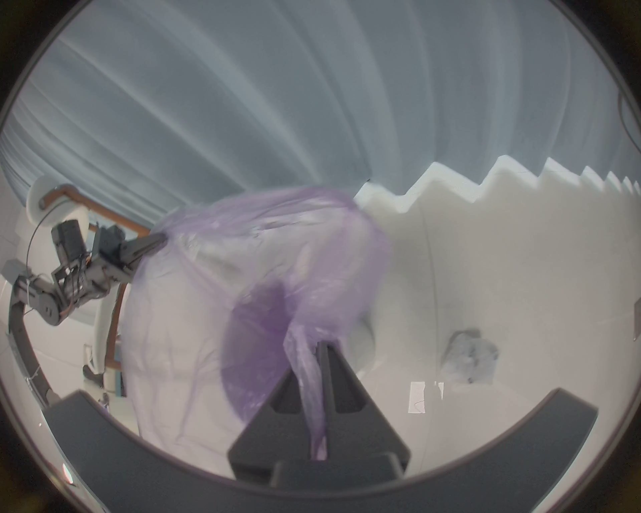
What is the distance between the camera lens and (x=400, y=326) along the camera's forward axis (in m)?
0.32

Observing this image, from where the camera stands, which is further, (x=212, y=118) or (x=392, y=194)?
(x=392, y=194)

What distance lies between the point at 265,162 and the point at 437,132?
41.5 cm

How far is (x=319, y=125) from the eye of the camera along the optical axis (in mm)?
281

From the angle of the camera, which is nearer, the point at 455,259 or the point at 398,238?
the point at 455,259

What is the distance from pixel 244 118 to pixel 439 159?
0.48 meters

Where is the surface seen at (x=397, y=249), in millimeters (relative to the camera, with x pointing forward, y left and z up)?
(383, -180, 18)

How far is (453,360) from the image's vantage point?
226 mm

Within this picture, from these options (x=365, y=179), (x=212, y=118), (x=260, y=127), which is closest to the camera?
(x=212, y=118)

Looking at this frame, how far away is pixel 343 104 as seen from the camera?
0.26 meters

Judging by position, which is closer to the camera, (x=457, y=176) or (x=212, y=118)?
(x=212, y=118)

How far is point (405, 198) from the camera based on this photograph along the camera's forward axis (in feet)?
1.35

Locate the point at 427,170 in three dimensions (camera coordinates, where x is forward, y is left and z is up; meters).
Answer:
(0.394, -0.291, 0.235)

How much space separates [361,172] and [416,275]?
283 mm

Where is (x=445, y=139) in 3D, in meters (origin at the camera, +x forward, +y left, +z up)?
(0.285, -0.281, 0.265)

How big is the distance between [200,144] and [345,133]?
1.048 ft

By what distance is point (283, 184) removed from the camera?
474 millimetres

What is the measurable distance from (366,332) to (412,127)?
1.371ft

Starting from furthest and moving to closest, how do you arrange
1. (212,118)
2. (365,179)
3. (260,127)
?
(365,179)
(260,127)
(212,118)

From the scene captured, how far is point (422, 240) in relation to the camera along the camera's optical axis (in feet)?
1.17

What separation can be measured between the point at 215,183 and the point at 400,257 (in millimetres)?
576

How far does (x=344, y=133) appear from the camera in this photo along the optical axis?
31.6 centimetres

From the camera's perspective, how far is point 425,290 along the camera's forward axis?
31.8cm
